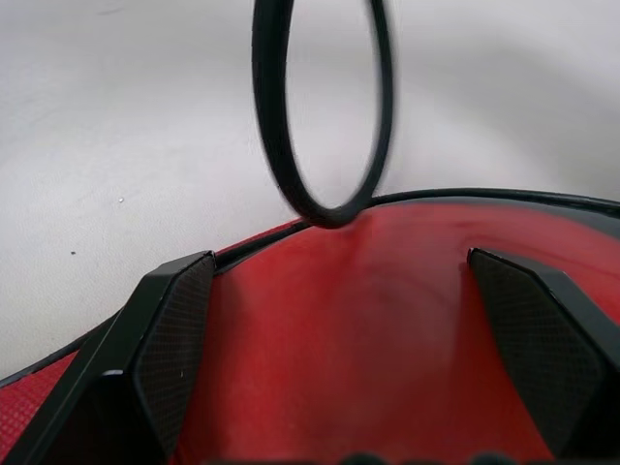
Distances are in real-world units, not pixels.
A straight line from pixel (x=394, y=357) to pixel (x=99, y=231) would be eleven centimetres long.
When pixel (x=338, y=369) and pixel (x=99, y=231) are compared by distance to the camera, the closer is pixel (x=338, y=369).
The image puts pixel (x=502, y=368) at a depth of eight centimetres.
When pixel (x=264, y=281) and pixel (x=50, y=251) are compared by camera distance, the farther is pixel (x=50, y=251).
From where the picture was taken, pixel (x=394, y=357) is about nine centimetres away.
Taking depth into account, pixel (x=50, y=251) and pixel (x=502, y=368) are fourteen centimetres apart.
